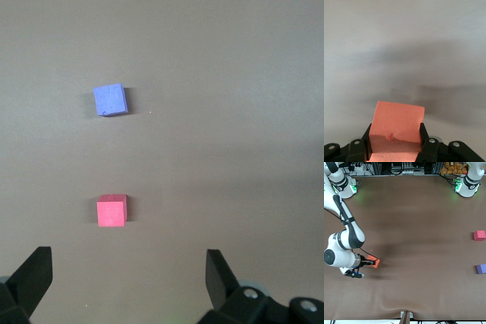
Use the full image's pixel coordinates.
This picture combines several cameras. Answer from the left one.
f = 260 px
Camera-to-purple-blue cube seen at <110, 100> range? Use a full sentence.
Answer: The scene depth at the purple-blue cube seen at <110, 100> is 55.7 cm.
Set the gripper width for the red-pink cube seen at <111, 209>: how wide is it? Use a full sentence.
Answer: The span of the red-pink cube seen at <111, 209> from edge to edge is 6.9 cm.
How wide do my fingers need to spread to hold the purple-blue cube seen at <110, 100>? Use a full sentence.
Answer: A grasp on the purple-blue cube seen at <110, 100> requires a jaw opening of about 6.5 cm.
